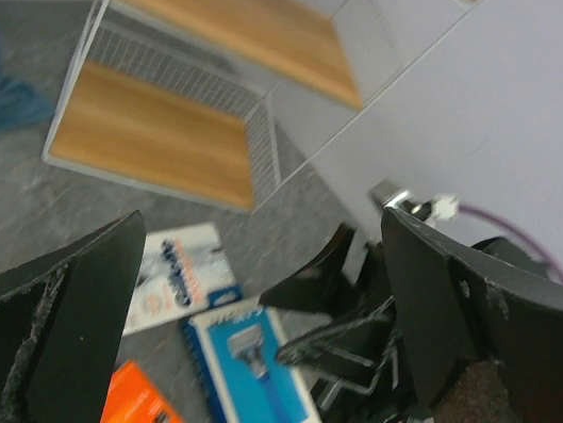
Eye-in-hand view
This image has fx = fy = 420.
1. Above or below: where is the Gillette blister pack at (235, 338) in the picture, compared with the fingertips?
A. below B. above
A
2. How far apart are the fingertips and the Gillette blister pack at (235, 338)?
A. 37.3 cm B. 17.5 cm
A
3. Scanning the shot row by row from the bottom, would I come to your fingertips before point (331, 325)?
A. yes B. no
B
